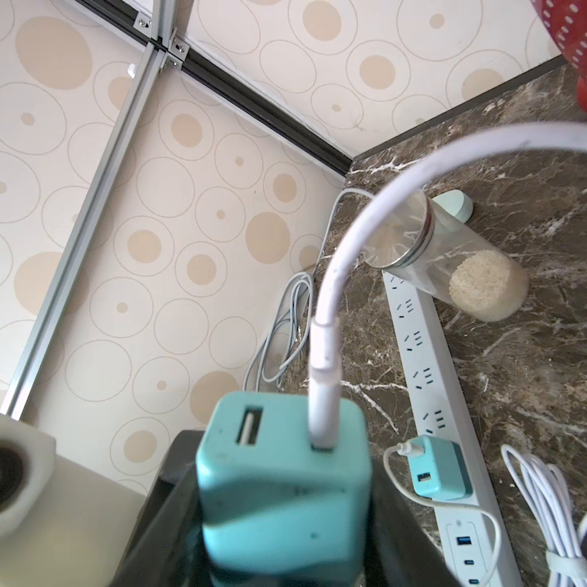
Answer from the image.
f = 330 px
Q: If the image were spun half a turn in its own plane, would the white power strip lie to the right or left of the teal plug block at pixel (284, 496)?
(A) right
(B) left
A: B
Q: If the white power strip should be pushed away from the teal plug block at pixel (284, 496), do the fingers go on its left or right side in the camera image?
(A) left
(B) right
A: A
Q: If the lens is focused on the white power strip, should I tell the photographer to turn the focus nearer or farther to sharpen the teal plug block at pixel (284, 496)?
(A) farther
(B) nearer
A: B
Q: With +z pointing forward from the camera, does the white power strip have the greater z coordinate compared with the teal plug block at pixel (284, 496)?
(A) no
(B) yes
A: B
